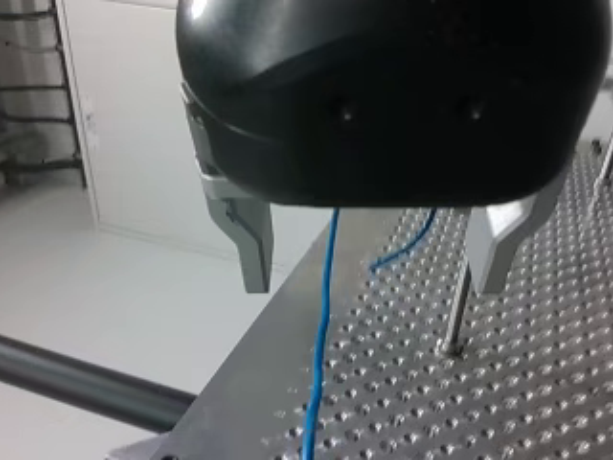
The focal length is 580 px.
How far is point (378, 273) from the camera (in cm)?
46.7
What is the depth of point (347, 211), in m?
0.558
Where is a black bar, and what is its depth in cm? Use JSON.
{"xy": [39, 370], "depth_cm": 39.1}
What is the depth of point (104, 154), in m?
1.661
